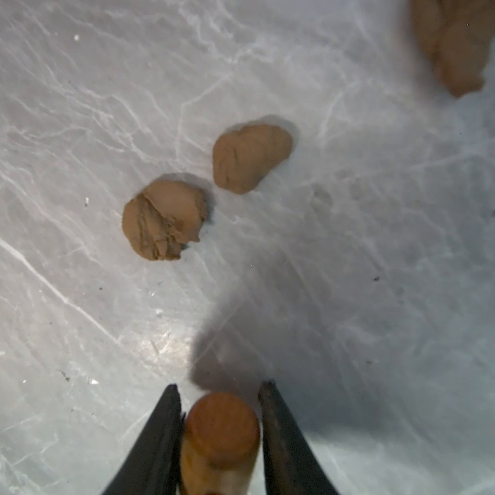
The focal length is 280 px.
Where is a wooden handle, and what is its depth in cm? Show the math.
Position in the image: (221, 427)
Opposite edges: (182, 443), (258, 443)
Size in the image = 258 - 182 = 76 px
True size ≈ 2.1 cm
Distance from the camera = focal length * true size / size in the image = 280 * 2.1 / 76 = 7.7 cm
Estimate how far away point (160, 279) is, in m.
0.10
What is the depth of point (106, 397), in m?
0.12
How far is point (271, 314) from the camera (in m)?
0.10
